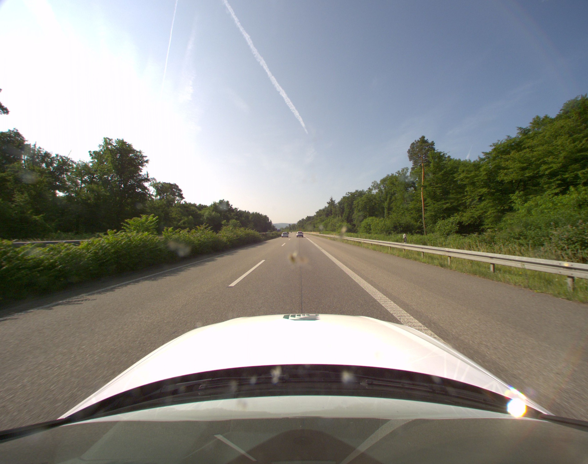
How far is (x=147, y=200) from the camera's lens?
154 feet

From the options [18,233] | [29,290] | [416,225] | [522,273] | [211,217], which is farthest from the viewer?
[211,217]

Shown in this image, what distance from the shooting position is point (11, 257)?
17.3 feet

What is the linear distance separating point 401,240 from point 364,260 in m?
6.29

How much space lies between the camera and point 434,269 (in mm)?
8451

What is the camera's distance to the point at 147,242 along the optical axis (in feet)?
31.1

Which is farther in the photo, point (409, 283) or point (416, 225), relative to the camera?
point (416, 225)

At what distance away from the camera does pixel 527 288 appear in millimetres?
5542

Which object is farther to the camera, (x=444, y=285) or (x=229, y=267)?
(x=229, y=267)

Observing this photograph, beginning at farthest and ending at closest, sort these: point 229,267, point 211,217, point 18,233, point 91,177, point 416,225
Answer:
1. point 211,217
2. point 91,177
3. point 416,225
4. point 18,233
5. point 229,267

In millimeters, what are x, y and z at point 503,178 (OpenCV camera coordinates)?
(24738, -6156, 26489)

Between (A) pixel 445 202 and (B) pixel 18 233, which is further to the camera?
(A) pixel 445 202

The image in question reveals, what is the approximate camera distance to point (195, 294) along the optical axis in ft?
18.2

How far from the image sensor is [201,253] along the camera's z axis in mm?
14648

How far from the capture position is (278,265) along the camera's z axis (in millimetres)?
9952

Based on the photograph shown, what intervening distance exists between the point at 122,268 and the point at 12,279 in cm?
300

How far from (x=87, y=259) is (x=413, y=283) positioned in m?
9.84

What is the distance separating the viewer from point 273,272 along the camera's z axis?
833 cm

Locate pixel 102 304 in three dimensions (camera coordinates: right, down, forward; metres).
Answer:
(-4.27, 1.60, 4.81)

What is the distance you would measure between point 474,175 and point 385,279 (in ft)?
115

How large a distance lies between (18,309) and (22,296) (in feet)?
2.45

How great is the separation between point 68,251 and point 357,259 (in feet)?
36.4

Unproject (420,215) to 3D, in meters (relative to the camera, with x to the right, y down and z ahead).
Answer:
(26.10, -3.16, 46.96)
